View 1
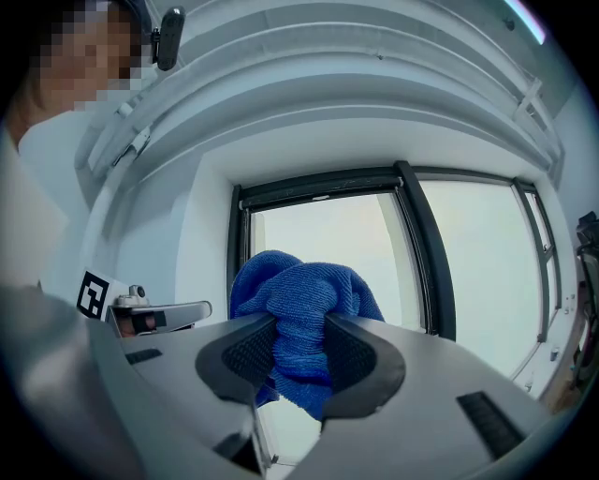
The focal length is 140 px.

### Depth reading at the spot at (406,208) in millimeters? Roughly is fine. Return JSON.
{"estimate_mm": 575}

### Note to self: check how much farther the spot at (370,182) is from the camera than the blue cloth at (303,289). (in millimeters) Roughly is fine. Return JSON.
{"estimate_mm": 522}

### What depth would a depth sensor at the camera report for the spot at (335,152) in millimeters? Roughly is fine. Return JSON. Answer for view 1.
{"estimate_mm": 579}

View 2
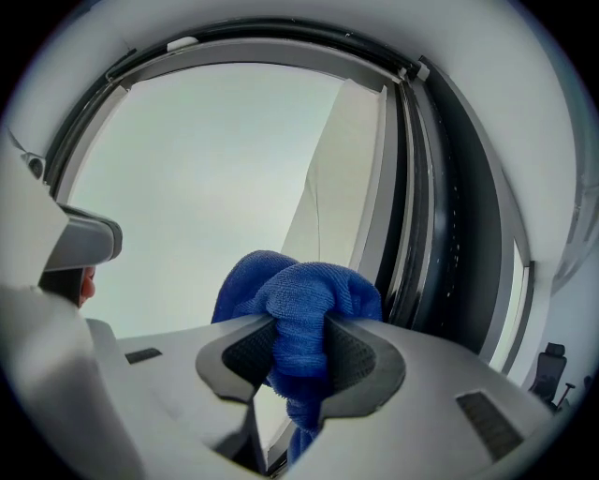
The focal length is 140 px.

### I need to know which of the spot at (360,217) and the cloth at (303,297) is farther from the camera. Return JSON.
{"estimate": "spot at (360,217)"}

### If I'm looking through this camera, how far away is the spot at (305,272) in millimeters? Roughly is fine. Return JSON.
{"estimate_mm": 97}

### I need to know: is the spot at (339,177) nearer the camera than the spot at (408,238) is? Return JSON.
{"estimate": false}

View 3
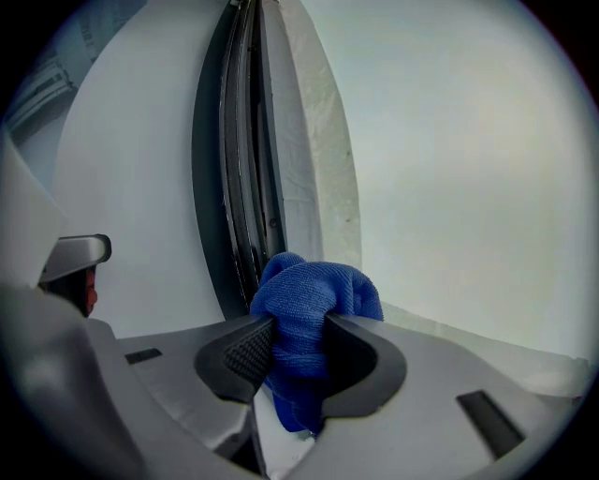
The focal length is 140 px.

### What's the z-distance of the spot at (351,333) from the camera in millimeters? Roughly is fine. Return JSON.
{"estimate_mm": 67}

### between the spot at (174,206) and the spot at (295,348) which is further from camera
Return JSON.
{"estimate": "spot at (174,206)"}

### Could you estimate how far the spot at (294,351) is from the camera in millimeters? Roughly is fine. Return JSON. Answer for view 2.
{"estimate_mm": 84}

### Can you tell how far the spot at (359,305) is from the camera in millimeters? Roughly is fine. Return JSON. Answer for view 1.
{"estimate_mm": 98}

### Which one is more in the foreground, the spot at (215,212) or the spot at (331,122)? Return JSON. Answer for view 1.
{"estimate": "spot at (331,122)"}

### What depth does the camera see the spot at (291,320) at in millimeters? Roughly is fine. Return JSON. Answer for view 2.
{"estimate_mm": 88}

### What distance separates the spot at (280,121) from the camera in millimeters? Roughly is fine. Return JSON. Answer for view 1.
{"estimate_mm": 455}

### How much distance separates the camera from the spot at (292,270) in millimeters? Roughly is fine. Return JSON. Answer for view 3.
{"estimate_mm": 103}

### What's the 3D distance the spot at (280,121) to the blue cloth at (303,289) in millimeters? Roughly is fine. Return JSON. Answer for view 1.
{"estimate_mm": 621}

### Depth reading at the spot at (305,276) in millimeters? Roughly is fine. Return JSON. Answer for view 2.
{"estimate_mm": 96}

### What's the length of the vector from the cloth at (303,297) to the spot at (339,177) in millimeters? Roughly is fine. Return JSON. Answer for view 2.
{"estimate_mm": 140}

